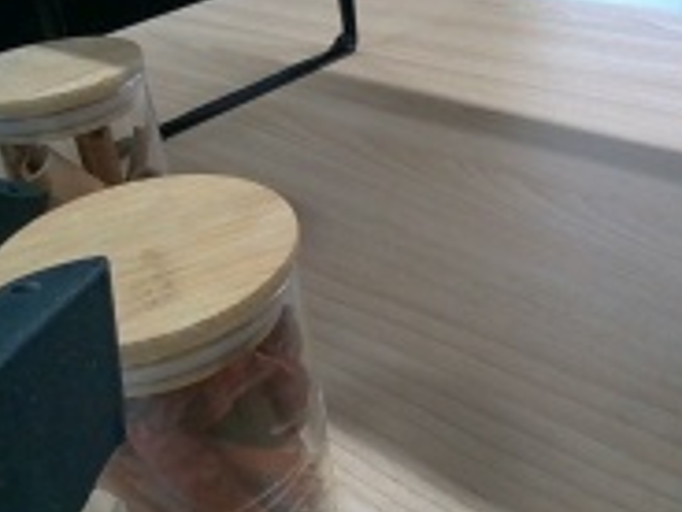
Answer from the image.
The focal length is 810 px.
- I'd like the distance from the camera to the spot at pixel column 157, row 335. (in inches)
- I'd estimate 5.8 in.
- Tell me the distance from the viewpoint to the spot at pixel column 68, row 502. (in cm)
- Its depth is about 8.5 cm.
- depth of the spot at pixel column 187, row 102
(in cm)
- The depth is 48.3 cm.
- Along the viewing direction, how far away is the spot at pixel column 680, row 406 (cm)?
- About 23.1 cm.
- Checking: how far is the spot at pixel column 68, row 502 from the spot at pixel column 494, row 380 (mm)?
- That's roughly 183 mm.
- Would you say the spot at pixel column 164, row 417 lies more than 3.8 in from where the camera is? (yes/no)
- Yes.
